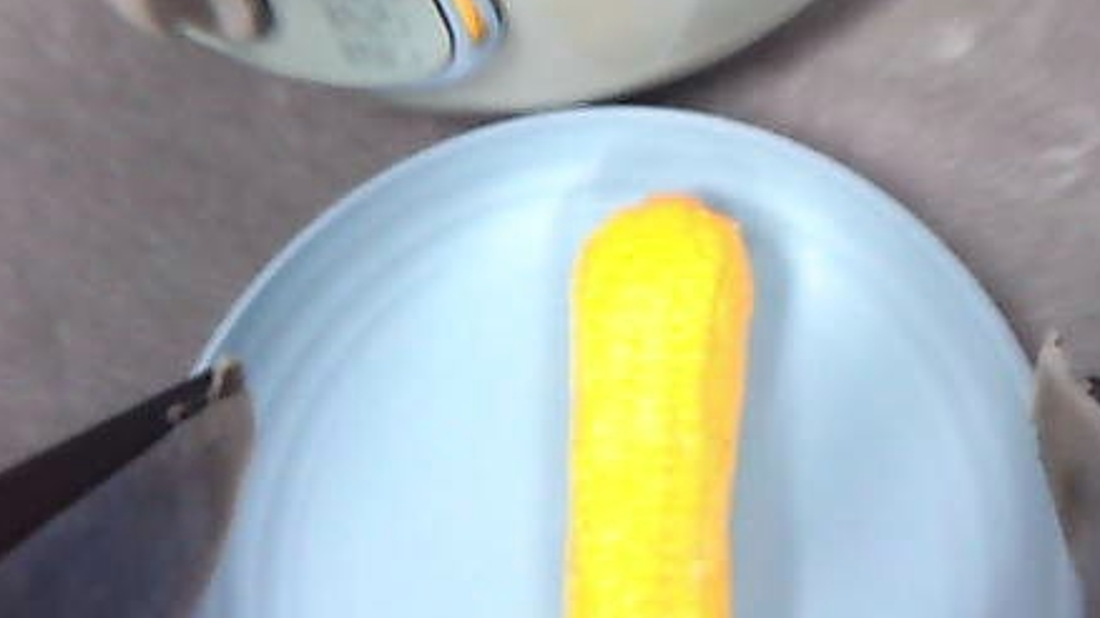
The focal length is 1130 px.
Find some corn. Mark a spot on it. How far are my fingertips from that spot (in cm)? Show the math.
Where the fingertips would meet: at (652, 393), depth ≈ 13.4 cm
Corn: at (664, 272), depth ≈ 24.6 cm
Ahead = object depth − fingertip depth = 24.6 − 13.4 = 11.2 cm
Right of the fingertips ≈ 0.3 cm
Down from the fingertips ≈ -0.5 cm
Straight-line distance = √(ahead² + right² + down²) = √(11.2² + 0.3² + (-0.5)²) = 11.2 cm
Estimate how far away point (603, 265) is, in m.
0.25
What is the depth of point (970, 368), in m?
0.26
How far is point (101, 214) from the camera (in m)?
0.31
